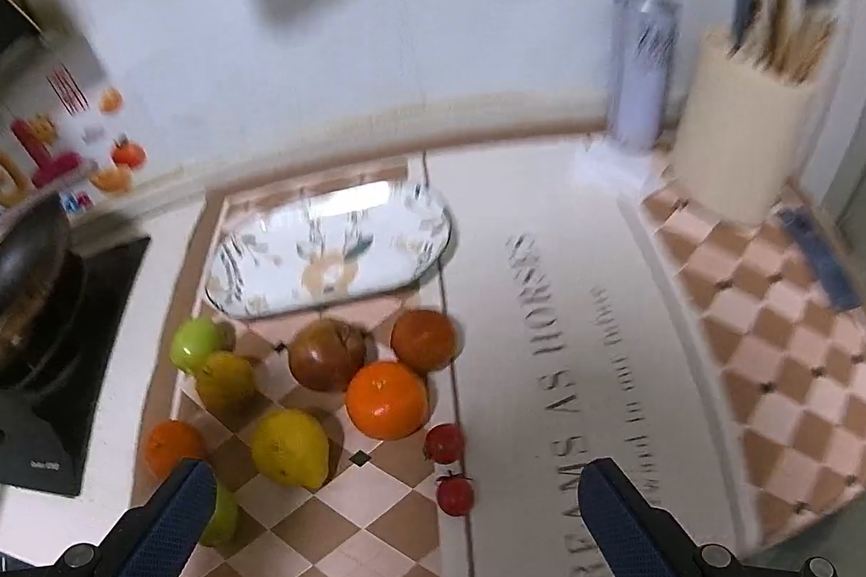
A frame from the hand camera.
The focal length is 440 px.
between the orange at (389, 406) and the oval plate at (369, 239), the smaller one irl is the orange.
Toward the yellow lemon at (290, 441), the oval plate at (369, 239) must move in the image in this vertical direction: down.
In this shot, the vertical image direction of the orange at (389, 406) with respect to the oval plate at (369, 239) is down.
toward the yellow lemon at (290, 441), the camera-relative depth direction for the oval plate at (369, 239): closer
